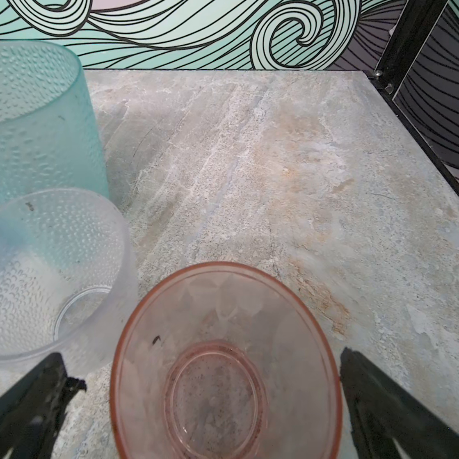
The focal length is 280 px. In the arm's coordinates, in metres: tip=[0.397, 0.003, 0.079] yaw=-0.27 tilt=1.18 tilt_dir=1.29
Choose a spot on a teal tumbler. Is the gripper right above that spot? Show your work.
Teal tumbler: at (0, 85)
Spot straight below the gripper: (192, 405)
Offset right in the image ≈ -0.120 m
Offset up in the image ≈ 0.133 m
Image right, in the arm's axes = (cos(yaw), sin(yaw)) = (cos(-0.27), sin(-0.27)) = (0.964, -0.267)
Image up, in the arm's axes = (-sin(yaw), cos(yaw)) = (0.267, 0.964)
Move = offset right × image right + offset up × image up = -0.120 × (0.964, -0.267) + 0.133 × (0.267, 0.964) = (-0.080, 0.160) m
New position = tip + move = (0.397, 0.003) + (-0.080, 0.160) = (0.317, 0.163) m
Distance to move = √((-0.080)² + 0.160²) = 0.179 m
Lined up (within 0.02 m)? 0.179 ≥ 0.02, so no
